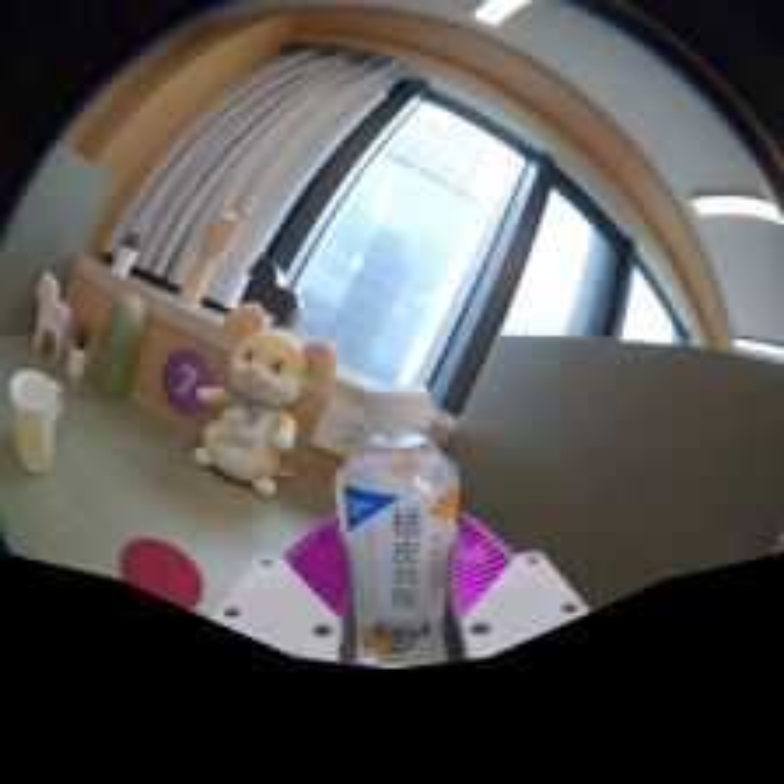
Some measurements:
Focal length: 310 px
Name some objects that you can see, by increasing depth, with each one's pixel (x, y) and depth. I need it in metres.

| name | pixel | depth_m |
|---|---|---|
| plush mouse toy | [267, 369] | 0.403 |
| purple round sign | [187, 372] | 0.460 |
| wooden hand sculpture | [222, 229] | 0.509 |
| white power socket | [341, 428] | 0.533 |
| black horse figurine | [267, 285] | 0.535 |

